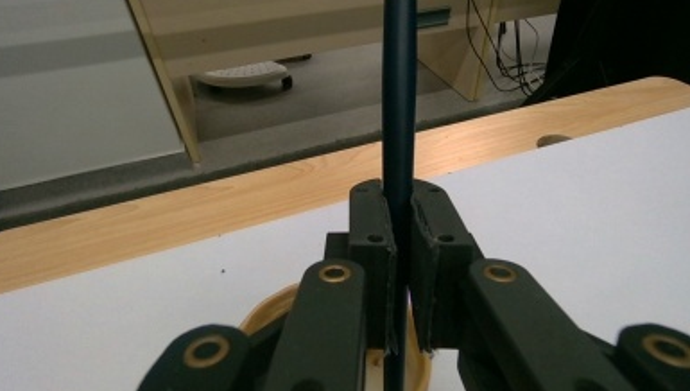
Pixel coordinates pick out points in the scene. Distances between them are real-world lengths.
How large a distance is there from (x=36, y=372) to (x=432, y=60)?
190.7cm

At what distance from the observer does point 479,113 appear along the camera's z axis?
5.255ft

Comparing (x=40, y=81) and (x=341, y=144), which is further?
(x=341, y=144)

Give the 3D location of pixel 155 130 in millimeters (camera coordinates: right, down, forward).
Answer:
(-620, -214, 1280)

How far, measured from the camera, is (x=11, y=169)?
1.218 meters

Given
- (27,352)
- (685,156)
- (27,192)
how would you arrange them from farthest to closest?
(27,192), (685,156), (27,352)

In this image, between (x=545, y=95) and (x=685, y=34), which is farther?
(x=545, y=95)

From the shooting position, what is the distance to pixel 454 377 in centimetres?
21.2

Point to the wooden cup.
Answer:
(271,312)

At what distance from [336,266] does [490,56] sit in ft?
5.743

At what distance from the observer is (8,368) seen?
0.762 ft

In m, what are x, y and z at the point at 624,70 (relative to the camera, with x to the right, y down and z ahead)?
(0.906, -0.404, 1.221)

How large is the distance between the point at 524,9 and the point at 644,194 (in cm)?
145.5

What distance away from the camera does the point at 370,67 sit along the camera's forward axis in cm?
193.9

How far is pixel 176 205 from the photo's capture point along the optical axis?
1.179 ft

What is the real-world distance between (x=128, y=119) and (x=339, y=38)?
73.9 cm

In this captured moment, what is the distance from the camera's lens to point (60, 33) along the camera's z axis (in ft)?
3.389

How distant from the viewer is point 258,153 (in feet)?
4.710
